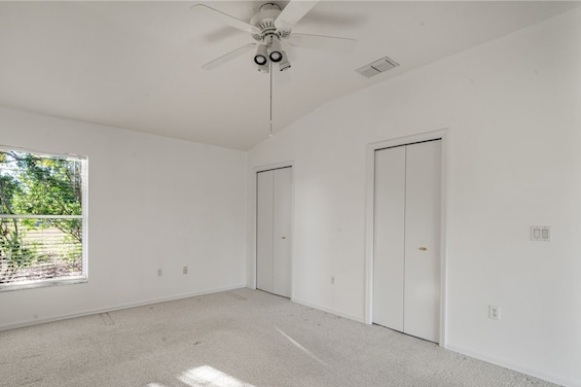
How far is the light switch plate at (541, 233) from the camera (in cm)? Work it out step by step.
Edges: (530, 233), (550, 233)
True span ≈ 16.7 cm
Span in the image = 550 − 530 = 20 px
Focal length ≈ 310 px
Distance = focal length × true span ÷ span in the image = 310 × 16.7 ÷ 20 = 258.9 cm
